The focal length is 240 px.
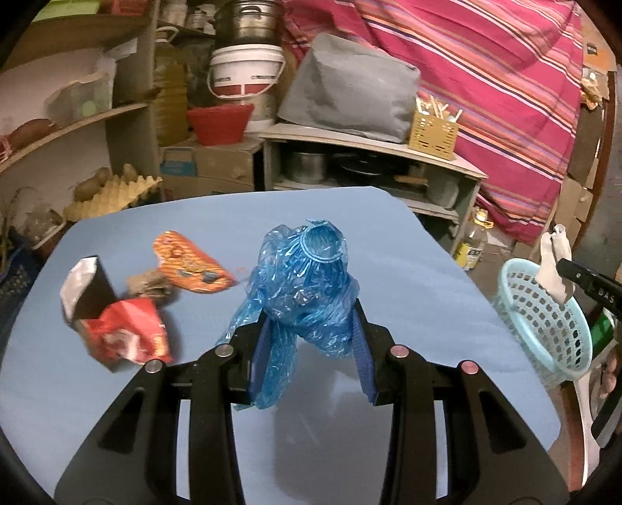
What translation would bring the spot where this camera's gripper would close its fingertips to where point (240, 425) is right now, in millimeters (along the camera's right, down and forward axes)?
(-55, 106, 13)

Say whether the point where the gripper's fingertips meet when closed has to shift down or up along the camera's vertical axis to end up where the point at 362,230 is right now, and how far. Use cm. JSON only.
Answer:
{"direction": "up", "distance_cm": 6.2}

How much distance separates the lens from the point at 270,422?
5.91 inches

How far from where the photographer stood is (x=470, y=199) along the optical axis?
2.334 ft

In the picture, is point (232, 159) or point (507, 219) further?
point (507, 219)

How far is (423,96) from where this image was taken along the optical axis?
81.1cm

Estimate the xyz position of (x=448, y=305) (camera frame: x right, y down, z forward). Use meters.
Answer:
(0.170, 0.072, 0.255)

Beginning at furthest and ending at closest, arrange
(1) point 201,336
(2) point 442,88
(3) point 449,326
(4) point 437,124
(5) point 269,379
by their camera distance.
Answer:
(2) point 442,88 > (4) point 437,124 > (3) point 449,326 > (1) point 201,336 > (5) point 269,379

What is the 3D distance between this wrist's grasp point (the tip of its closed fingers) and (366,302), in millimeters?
146

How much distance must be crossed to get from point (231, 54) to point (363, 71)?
489 millimetres

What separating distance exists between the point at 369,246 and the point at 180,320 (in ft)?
0.881

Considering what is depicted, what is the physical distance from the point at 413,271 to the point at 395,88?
0.648 m

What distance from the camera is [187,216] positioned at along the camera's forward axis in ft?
1.203

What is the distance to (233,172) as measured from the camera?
2.122 feet

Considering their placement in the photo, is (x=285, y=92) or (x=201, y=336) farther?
(x=285, y=92)

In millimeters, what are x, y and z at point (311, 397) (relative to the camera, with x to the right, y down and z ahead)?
(0, 124, 171)

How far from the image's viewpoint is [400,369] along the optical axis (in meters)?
0.066

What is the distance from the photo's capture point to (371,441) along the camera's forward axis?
138 mm

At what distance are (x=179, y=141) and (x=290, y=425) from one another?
0.950 m

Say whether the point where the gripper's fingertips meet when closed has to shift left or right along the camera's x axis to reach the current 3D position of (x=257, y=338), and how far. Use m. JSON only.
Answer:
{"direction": "left", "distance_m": 0.020}

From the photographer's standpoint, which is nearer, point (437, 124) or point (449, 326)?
point (449, 326)

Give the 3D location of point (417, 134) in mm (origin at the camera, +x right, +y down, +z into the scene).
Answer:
(343, -365, 658)

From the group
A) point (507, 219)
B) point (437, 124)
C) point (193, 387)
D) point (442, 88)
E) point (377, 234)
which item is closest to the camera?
point (193, 387)

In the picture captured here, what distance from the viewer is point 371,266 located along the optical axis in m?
0.309

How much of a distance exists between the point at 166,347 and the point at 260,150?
693 mm

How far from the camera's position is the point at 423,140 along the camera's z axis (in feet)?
2.167

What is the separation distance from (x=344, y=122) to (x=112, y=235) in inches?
29.85
